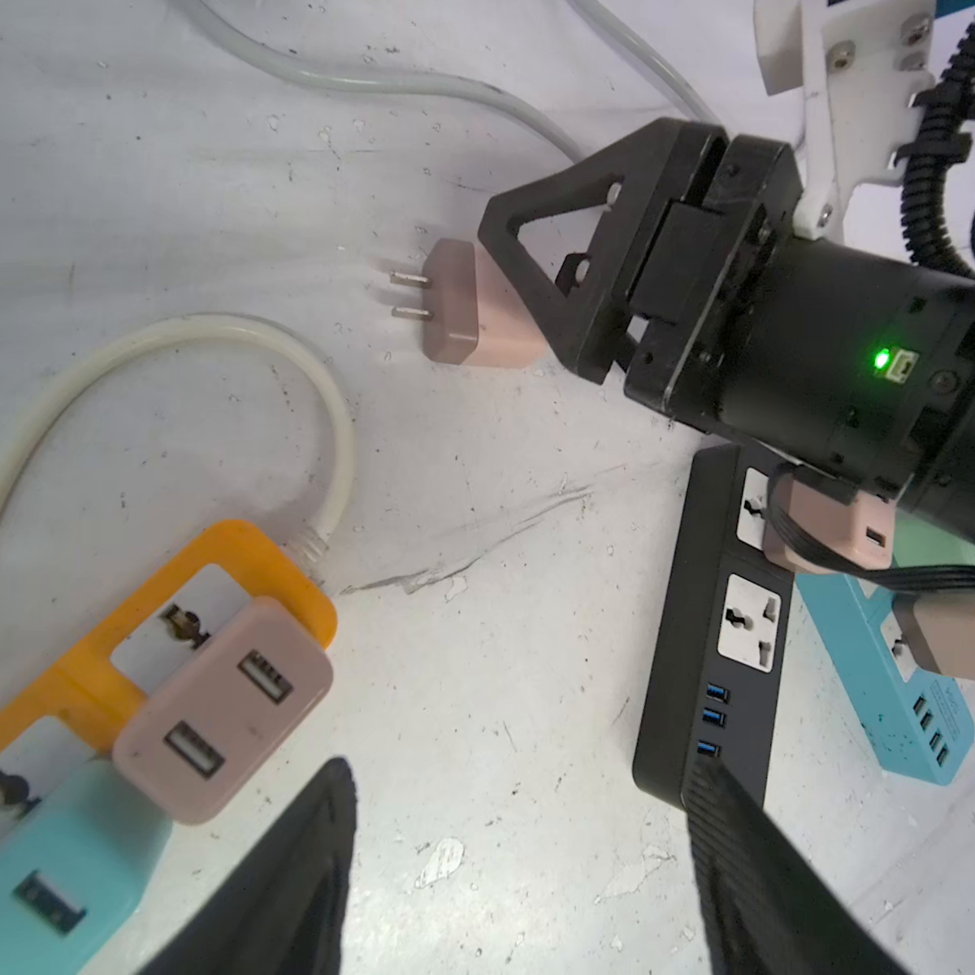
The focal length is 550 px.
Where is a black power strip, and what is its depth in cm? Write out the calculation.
Position in the image: (709, 712)
Opposite edges: (661, 618), (784, 636)
Size in the image = sqrt((784 - 661)^2 + (636 - 618)^2) = 124 px
True size ≈ 5.8 cm
Depth = focal length * true size / size in the image = 550 * 5.8 / 124 = 25.7 cm
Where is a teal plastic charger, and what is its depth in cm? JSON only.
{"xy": [32, 912], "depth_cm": 10.1}
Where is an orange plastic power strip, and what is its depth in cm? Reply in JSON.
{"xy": [81, 692], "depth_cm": 14.2}
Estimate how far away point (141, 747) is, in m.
0.111
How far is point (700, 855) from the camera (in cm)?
9.1
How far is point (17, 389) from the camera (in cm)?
16.9
